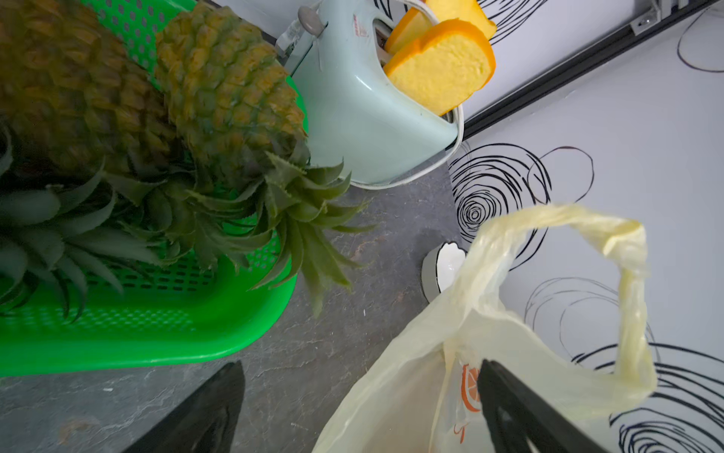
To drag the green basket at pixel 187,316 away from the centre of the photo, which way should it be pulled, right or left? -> left
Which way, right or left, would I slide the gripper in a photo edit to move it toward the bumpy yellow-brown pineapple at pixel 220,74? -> left
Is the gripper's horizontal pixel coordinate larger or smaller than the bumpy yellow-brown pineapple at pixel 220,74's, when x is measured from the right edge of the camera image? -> smaller
